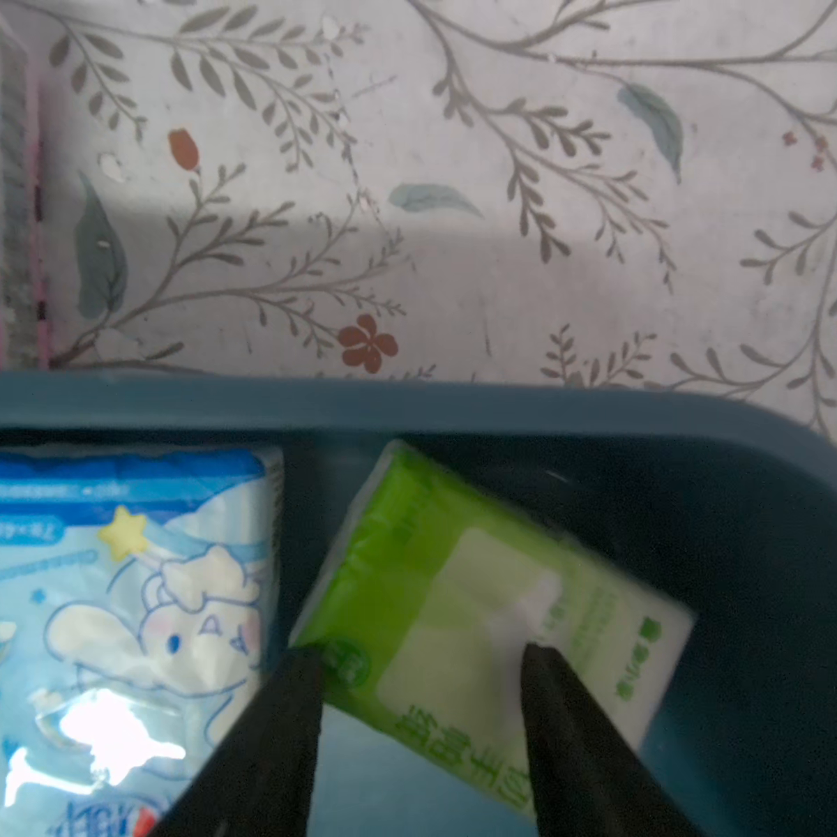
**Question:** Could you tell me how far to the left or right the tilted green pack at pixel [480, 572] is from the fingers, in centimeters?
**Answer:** 1.1 cm right.

